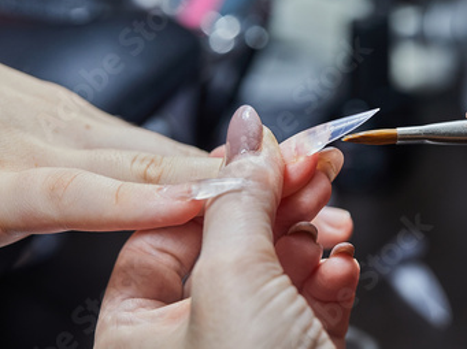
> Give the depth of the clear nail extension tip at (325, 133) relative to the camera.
Around 28.9 centimetres.
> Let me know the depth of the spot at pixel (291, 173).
27.6 centimetres.
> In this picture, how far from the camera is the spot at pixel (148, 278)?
27.9 centimetres from the camera.
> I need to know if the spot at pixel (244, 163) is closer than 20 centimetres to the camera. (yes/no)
no
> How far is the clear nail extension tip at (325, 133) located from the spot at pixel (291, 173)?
Approximately 2.1 centimetres.
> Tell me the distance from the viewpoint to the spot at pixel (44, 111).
It's about 32.0 centimetres away.
